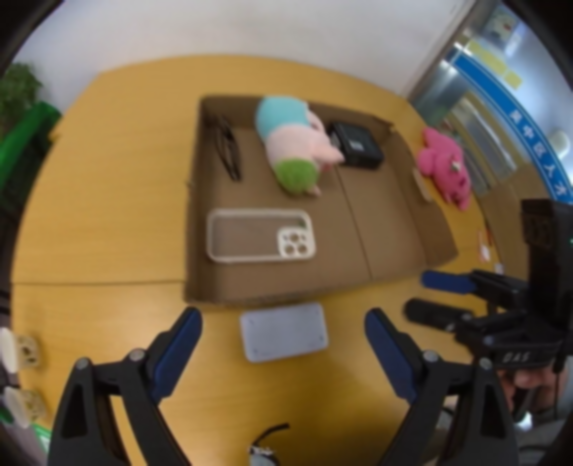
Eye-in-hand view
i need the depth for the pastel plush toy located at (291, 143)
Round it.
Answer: Approximately 29 centimetres.
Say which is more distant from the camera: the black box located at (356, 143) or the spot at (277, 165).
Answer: My answer is the black box located at (356, 143).
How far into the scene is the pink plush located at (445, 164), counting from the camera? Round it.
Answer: About 44 centimetres from the camera.
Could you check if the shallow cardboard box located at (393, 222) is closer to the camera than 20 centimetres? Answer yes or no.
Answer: No
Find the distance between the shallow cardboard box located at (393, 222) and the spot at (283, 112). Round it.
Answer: Best guess: 28 centimetres.
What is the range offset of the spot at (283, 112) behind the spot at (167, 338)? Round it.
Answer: Looks like 22 centimetres.
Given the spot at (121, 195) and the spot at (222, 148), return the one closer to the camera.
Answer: The spot at (121, 195) is in front.
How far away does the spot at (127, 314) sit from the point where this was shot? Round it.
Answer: The spot at (127, 314) sits about 23 centimetres away.
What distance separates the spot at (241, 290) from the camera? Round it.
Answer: Somewhere near 28 centimetres.
